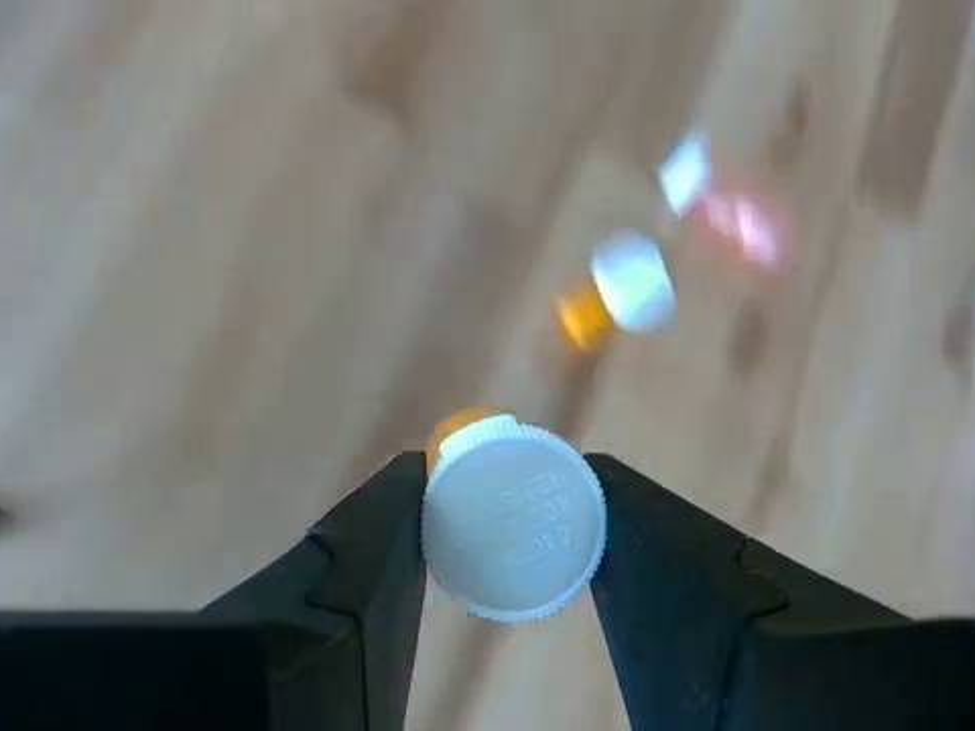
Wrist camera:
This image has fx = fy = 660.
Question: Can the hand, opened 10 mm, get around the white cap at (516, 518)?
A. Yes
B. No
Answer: B.

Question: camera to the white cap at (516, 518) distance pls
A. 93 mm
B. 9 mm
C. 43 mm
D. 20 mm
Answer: A.

